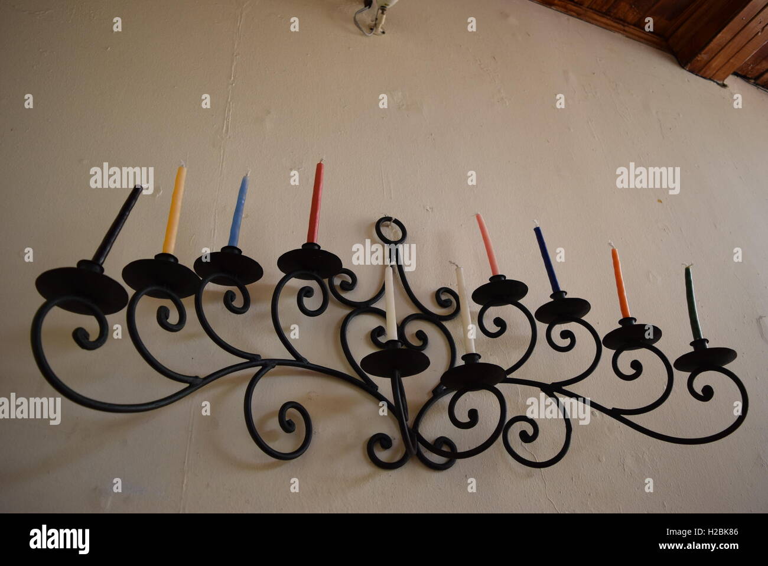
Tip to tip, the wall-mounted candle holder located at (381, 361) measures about 1.057 metres.
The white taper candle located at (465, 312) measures 0.012 metres across.
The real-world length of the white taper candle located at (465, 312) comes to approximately 0.136 metres.
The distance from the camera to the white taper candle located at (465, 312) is 1.141 metres.
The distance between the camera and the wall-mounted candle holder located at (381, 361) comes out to 1.048 metres.
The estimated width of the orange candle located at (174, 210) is 0.014 metres.
